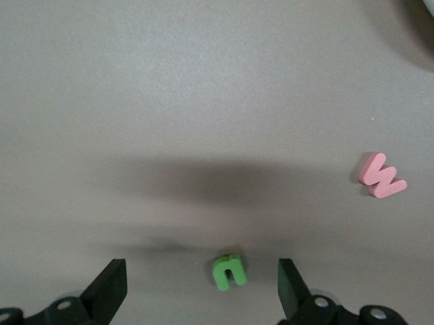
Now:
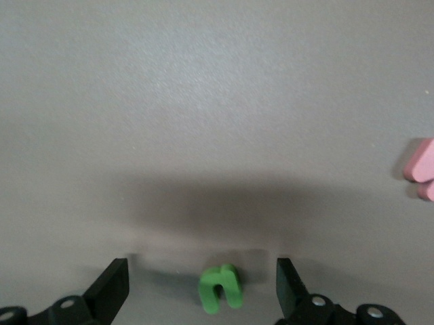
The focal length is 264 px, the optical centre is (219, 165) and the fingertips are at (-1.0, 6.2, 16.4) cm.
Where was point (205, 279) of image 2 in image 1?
[217, 266]
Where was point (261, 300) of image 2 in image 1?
[261, 279]
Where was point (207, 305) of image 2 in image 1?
[220, 284]
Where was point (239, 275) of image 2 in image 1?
[243, 261]
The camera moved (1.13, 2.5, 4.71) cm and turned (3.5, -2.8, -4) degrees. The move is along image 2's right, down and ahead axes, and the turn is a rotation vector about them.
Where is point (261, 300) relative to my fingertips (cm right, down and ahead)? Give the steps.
Same point in image 1: (261, 279)
Lens distortion: small
Corrected for the turn = (261, 279) rotated by (-3.5, 2.8, 4) degrees = (267, 303)
Parallax in x = 267 − 261 = 6 px, too small to triangulate
Depth ≈ 15.8 cm
Right of the camera = (x − centre x) × depth / focal length = (261 − 219) × 15.8 / 264 = 2.5 cm
Down from the camera = (y − centre y) × depth / focal length = (300 − 165) × 15.8 / 264 = 8.1 cm
Offset = (right, down, depth) − fingertips = (2.5, 8.1, 15.8) − (-1.0, 6.2, 16.4) = (3.5, 1.9, -0.6) cm
Between the fingers? no
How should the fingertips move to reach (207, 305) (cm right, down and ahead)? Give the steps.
Same point in image 1: (220, 284)
Lens distortion: small
Corrected for the turn = (220, 284) rotated by (-3.5, 2.8, 4) degrees = (224, 304)
Parallax in x = 224 − 207 = 17 px
Pixels from centre = 224 − 219 = 5 px
Depth = (focal length × move right − pixels from centre × move ahead) / parallax = (264 × 1.13 − 5 × 4.71) / 17 = (298.32 − 23.55) / 17 = 274.77 / 17 = 16.2 cm
Right of the camera ≈ -0.7 cm
Down from the camera ≈ 8.8 cm
Offset = (right, down, depth) − fingertips = (-0.7, 8.8, 16.2) − (-1.0, 6.2, 16.4) = (0.3, 2.6, -0.2) cm
Between the fingers? no
